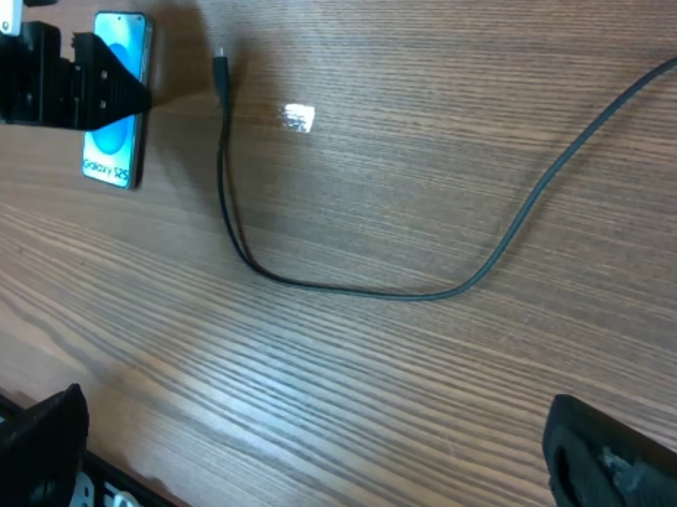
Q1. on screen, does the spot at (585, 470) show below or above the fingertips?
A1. below

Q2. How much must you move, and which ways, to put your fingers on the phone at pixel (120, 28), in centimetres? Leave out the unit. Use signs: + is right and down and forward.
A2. (-16.4, -7.0, 35.6)

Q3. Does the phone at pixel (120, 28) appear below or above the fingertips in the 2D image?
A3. above

